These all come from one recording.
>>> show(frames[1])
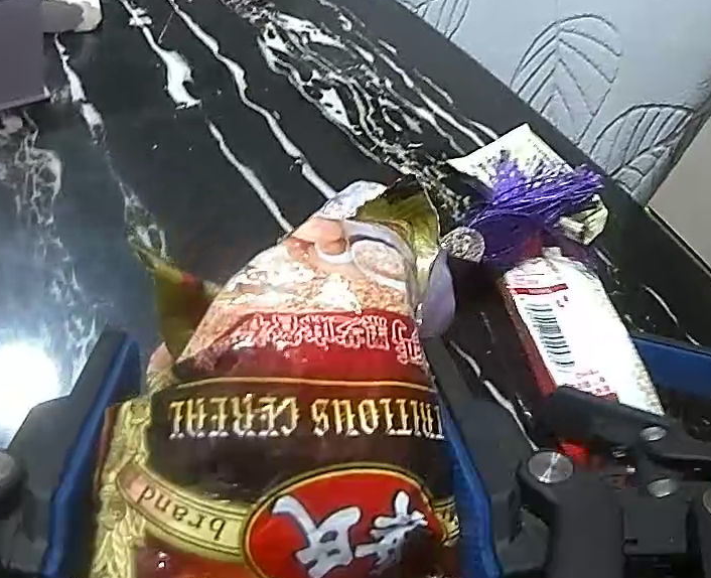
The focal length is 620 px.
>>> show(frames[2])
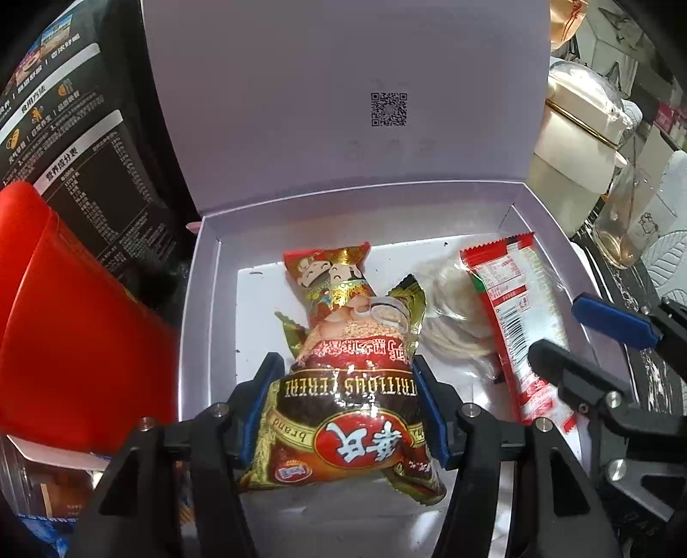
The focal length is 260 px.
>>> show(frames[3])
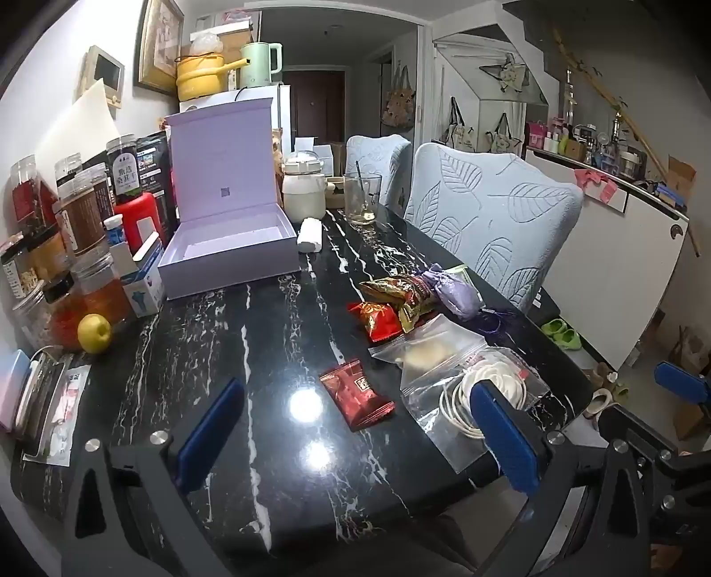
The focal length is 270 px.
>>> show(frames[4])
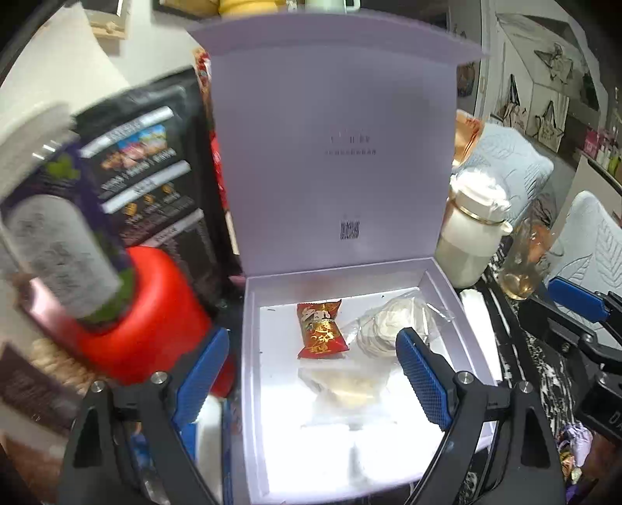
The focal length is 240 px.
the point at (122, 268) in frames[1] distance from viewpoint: 210 millimetres
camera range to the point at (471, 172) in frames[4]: 219 millimetres
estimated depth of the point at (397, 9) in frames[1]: 419 millimetres
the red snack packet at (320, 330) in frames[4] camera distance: 230 millimetres
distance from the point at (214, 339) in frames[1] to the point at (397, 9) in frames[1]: 396 millimetres
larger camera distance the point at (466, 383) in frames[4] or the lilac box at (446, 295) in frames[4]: The lilac box at (446, 295) in frames[4]
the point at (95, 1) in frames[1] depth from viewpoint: 292 millimetres
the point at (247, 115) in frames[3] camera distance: 441 millimetres
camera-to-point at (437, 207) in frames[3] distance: 586 millimetres
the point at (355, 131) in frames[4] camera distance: 174 millimetres
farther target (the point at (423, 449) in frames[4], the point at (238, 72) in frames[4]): The point at (423, 449) in frames[4]
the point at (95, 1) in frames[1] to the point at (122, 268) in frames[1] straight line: 181 millimetres
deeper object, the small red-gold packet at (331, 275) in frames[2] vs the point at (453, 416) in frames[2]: The small red-gold packet at (331, 275) in frames[2]
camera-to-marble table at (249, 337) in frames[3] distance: 294 millimetres
